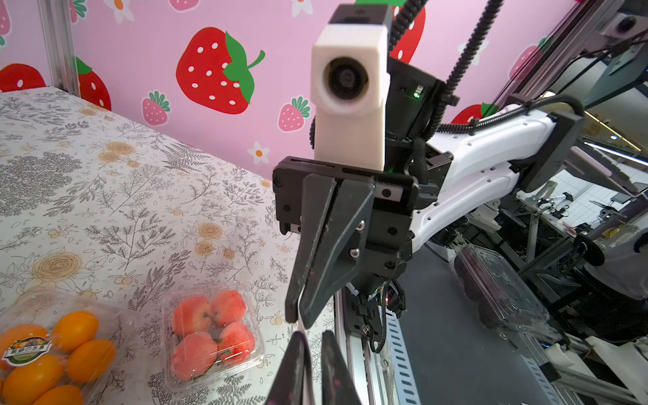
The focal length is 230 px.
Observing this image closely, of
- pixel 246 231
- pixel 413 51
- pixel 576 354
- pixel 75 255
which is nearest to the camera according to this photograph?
pixel 75 255

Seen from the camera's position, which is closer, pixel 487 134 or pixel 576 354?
pixel 487 134

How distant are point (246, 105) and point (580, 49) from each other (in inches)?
27.38

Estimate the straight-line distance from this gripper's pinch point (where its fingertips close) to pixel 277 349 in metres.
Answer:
0.240

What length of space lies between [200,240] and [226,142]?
0.323m

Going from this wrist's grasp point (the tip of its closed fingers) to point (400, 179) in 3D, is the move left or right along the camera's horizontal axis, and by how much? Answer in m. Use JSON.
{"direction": "right", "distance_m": 0.051}

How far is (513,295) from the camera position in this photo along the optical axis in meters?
0.485

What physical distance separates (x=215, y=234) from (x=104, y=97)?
511 millimetres

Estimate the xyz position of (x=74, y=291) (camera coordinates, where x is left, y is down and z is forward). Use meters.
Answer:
(0.273, 0.086, 0.254)

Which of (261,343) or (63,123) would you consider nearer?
(261,343)

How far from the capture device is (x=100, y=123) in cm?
49.5

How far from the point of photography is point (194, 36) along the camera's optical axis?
1.630 feet

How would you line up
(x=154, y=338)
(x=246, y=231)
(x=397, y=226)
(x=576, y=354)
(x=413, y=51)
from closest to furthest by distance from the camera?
(x=397, y=226) < (x=154, y=338) < (x=246, y=231) < (x=413, y=51) < (x=576, y=354)

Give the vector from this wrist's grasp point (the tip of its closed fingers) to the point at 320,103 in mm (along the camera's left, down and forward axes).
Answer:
(-2, -108, 36)

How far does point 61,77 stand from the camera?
53.4 cm

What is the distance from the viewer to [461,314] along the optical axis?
19.83 inches

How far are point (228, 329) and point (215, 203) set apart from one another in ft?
0.871

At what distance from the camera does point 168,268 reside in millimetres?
318

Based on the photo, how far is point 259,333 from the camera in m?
0.273

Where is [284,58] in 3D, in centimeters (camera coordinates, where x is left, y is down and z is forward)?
(7.2, -31.5, 50.3)

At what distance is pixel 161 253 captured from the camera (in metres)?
0.331

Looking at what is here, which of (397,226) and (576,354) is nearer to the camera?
(397,226)

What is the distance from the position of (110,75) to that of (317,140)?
69.0 cm

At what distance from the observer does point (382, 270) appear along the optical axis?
0.149m

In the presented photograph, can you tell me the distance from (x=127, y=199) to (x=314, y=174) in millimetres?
391

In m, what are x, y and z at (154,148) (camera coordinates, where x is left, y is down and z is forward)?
(0.362, -0.129, 0.506)

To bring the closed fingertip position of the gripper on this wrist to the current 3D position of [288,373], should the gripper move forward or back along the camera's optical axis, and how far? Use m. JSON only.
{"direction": "back", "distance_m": 0.026}
